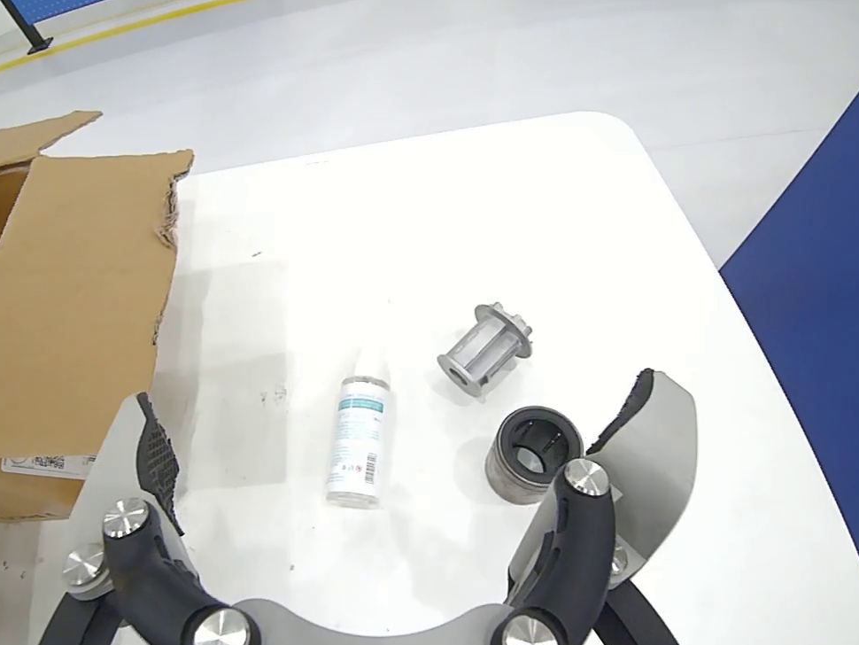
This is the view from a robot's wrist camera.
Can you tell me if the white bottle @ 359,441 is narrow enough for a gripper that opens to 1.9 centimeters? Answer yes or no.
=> No
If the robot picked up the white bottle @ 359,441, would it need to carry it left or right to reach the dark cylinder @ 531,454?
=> right
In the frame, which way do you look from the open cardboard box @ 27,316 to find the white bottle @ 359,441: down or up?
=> down
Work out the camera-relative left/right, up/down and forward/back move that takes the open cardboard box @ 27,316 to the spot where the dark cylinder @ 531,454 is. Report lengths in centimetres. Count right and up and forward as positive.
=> [+30.5, -8.9, +3.9]
